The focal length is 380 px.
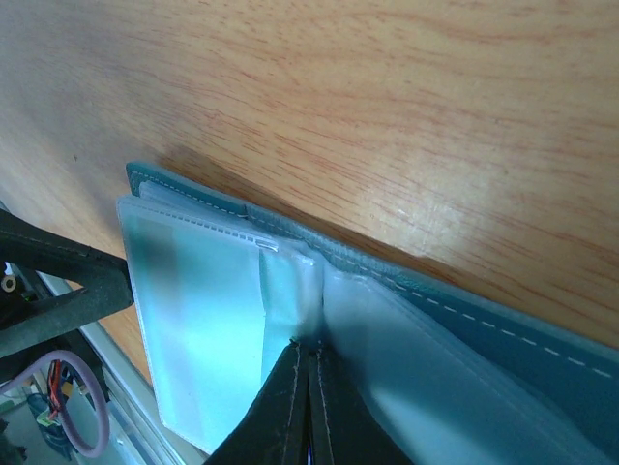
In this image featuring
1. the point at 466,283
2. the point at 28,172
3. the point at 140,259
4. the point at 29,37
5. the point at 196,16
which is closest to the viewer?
the point at 466,283

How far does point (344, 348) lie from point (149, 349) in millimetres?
80

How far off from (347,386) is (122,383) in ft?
0.82

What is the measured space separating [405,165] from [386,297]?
0.081 ft

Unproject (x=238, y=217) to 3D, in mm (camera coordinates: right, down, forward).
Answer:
(-17, -3, 96)

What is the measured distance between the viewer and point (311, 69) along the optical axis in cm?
7.1

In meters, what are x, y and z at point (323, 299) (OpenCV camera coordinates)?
(0.004, 0.015, 0.083)

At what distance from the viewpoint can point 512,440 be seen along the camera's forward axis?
0.06m

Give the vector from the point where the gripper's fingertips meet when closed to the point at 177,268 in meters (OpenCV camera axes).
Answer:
(-0.036, -0.023, 0.010)

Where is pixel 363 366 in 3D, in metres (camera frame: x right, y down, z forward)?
(0.012, 0.029, 0.081)

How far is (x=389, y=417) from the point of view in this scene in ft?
0.27

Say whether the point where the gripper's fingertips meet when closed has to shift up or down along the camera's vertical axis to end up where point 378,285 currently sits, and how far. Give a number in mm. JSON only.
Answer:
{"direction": "up", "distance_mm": 23}

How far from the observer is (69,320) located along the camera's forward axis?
131mm

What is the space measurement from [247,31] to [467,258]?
0.06 metres

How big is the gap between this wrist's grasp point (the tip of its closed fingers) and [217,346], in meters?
0.03

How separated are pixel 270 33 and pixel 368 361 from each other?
70 millimetres

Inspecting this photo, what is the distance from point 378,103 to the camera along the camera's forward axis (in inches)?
2.52

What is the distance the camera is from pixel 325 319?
85mm

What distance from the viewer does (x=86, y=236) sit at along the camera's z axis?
20.9 centimetres

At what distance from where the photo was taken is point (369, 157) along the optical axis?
0.07m

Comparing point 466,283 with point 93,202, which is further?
point 93,202

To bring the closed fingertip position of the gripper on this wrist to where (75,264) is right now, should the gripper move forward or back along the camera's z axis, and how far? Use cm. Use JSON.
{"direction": "forward", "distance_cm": 2.6}

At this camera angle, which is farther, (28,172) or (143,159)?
(28,172)

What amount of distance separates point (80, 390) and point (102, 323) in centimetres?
9.9

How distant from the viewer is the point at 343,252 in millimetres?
77

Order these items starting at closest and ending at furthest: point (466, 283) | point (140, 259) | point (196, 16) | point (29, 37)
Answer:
1. point (466, 283)
2. point (196, 16)
3. point (140, 259)
4. point (29, 37)

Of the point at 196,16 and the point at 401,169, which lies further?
the point at 196,16
